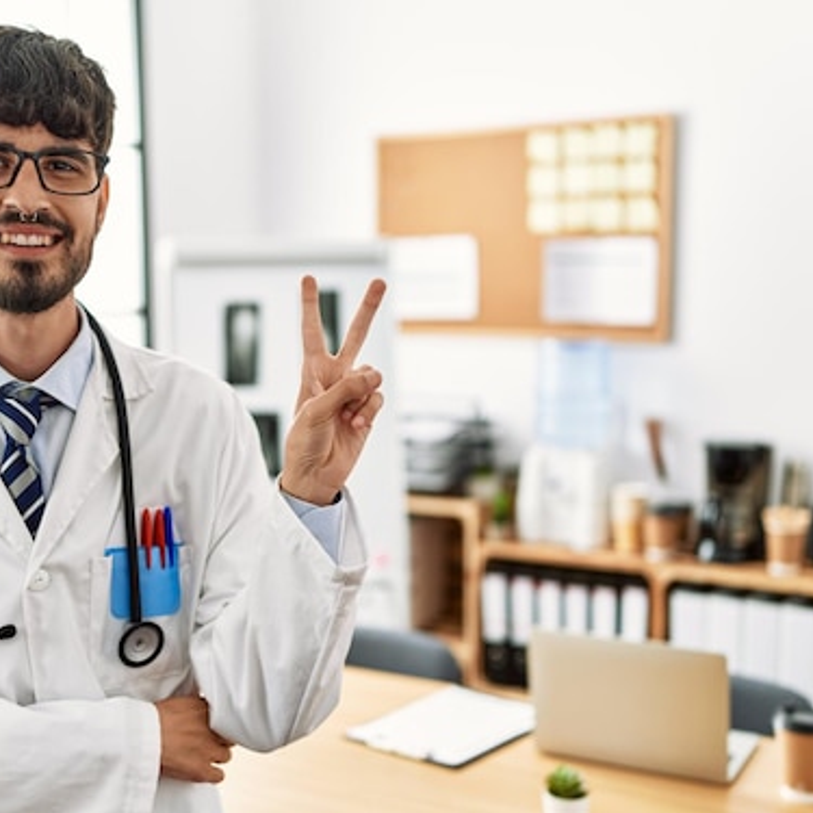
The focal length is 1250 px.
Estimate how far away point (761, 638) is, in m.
3.490
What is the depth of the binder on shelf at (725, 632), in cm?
353.9
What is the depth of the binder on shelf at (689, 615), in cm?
359.6
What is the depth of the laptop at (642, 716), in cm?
214.5
